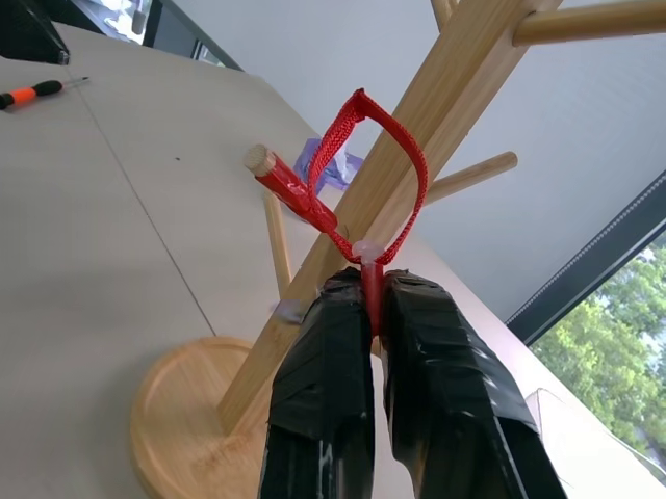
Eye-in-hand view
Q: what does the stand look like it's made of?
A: It looks like light-coloured wood.
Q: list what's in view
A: A wooden stand with pegs, a red strap loop, black gripper fingers, an orange and black screwdriver, something purple, a table and a window.
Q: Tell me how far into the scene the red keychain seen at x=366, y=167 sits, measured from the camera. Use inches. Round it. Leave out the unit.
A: 7
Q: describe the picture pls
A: A tilted wrist-camera view shows a black-wrapped gripper at a red strap loop in front of a wooden peg stand on a pale table, with trees visible through a window.
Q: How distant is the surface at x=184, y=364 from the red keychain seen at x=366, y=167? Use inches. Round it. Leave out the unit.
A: 8
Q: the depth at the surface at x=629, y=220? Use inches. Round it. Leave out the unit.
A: 25
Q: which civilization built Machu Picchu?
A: The Inca
